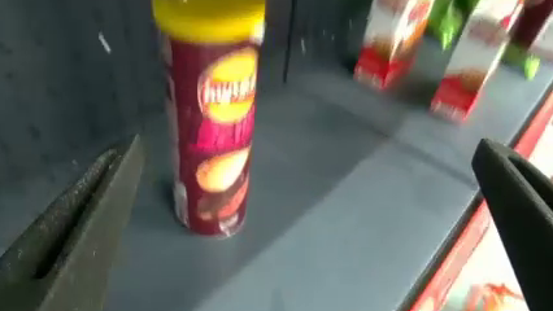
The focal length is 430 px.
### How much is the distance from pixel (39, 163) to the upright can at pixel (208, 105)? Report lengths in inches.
About 6.4 in.

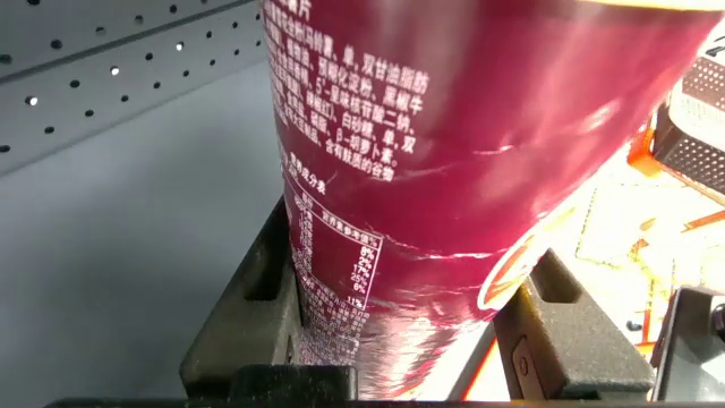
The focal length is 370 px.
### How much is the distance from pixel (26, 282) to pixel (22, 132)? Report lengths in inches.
About 3.3 in.

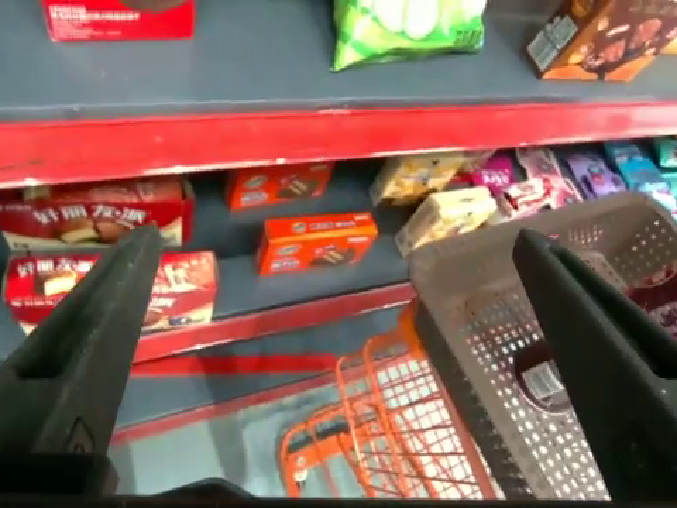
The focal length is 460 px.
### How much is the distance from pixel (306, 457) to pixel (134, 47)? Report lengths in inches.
About 37.3 in.

